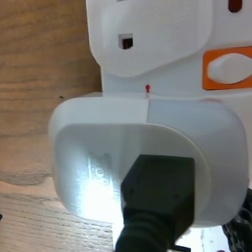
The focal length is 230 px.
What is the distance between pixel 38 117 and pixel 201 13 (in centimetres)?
11.0

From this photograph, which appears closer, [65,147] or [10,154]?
[65,147]

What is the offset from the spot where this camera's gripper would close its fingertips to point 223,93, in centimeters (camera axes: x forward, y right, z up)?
(0.2, 5.2, 4.7)

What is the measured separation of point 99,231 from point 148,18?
137 mm

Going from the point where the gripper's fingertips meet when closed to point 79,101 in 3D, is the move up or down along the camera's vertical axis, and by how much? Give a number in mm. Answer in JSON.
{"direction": "up", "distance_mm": 43}

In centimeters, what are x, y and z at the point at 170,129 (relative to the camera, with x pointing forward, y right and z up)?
(6.9, 1.3, -0.1)

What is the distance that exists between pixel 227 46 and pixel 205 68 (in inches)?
0.43

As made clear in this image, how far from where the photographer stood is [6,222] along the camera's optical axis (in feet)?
0.579

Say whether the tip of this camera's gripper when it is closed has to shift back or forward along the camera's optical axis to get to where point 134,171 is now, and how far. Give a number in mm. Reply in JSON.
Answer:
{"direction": "back", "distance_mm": 34}

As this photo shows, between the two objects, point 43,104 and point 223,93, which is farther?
point 43,104

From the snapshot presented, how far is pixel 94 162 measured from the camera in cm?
7.8

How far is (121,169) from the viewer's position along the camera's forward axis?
76 millimetres

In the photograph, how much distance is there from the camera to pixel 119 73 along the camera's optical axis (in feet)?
0.321

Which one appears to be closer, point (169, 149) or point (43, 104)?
point (169, 149)

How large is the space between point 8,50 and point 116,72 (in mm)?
86

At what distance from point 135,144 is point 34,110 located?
0.098m

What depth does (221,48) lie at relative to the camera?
3.58 inches

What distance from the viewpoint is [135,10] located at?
0.296 feet

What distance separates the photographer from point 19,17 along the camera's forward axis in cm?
13.1

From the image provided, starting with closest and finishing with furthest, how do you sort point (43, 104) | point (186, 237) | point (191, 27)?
point (191, 27), point (186, 237), point (43, 104)

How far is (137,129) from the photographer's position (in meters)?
0.071

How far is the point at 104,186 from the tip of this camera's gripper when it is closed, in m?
0.019

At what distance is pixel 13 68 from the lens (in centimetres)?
14.0

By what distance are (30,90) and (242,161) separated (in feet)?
0.405

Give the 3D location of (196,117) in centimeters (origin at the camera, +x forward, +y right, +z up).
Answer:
(7.1, 2.1, 0.2)

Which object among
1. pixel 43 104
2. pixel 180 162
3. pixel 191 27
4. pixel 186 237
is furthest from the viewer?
pixel 43 104

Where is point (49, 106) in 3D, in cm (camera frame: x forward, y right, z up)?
(14.1, -4.9, 1.2)
